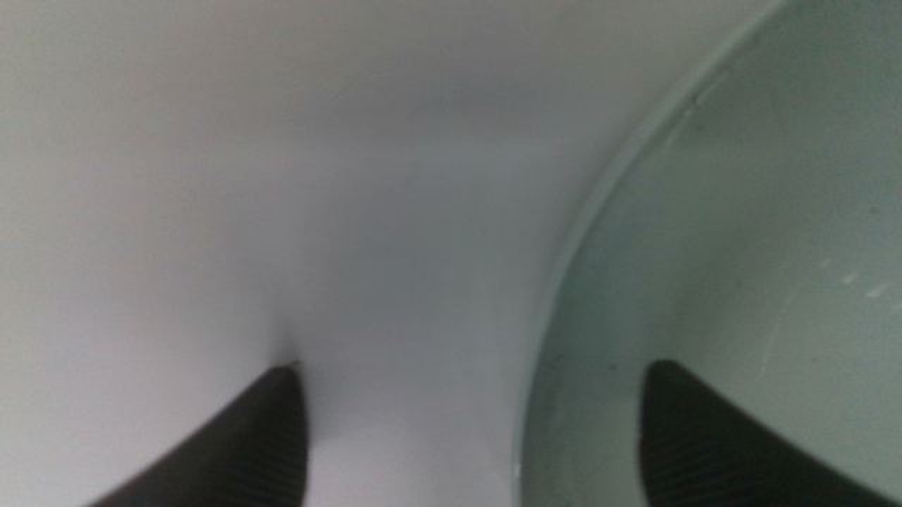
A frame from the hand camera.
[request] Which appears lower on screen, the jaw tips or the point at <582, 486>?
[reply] The point at <582, 486>.
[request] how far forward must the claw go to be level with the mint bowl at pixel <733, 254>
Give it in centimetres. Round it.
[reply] 1
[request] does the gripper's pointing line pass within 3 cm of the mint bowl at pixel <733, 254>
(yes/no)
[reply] No.
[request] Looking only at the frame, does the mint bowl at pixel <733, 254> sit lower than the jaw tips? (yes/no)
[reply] No.
